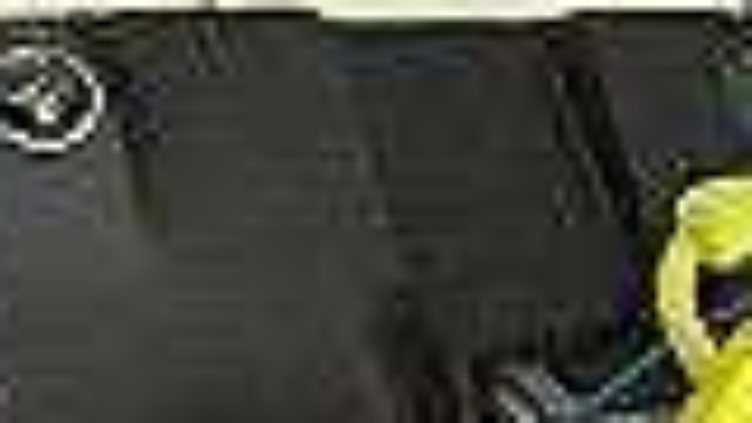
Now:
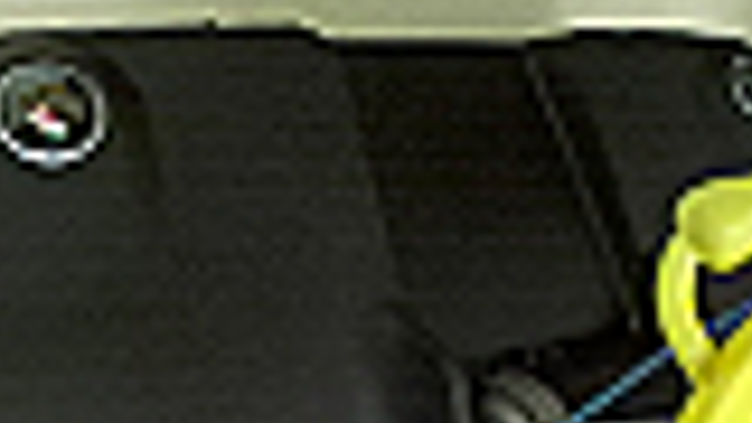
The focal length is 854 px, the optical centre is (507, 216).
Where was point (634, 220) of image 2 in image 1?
[644, 201]
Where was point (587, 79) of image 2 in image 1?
[599, 61]
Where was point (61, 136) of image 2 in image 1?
[53, 118]
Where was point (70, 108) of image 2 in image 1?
[61, 89]
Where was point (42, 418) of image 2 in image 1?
[38, 409]
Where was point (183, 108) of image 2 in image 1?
[180, 92]
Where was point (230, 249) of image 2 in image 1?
[229, 236]
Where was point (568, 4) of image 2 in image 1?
out of view
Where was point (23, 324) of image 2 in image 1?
[18, 313]
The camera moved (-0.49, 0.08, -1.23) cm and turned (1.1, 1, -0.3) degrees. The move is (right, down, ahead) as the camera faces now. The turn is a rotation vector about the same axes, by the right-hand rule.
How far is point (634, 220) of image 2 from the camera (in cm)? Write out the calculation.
Match in image 1: (644, 201)
Lens distortion: small
Corrected for the turn = (644, 201) rotated by (-1.1, -1, 0.3) degrees = (629, 218)
Disparity in x = 629 - 634 = -5 px, too small to triangulate
Depth by eye ≈ 61.1 cm
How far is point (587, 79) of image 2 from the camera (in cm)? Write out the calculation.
Match in image 1: (599, 61)
Lens distortion: small
Corrected for the turn = (599, 61) rotated by (-1.1, -1, 0.3) degrees = (584, 79)
Disparity in x = 584 - 587 = -3 px, too small to triangulate
Depth by eye ≈ 63.5 cm
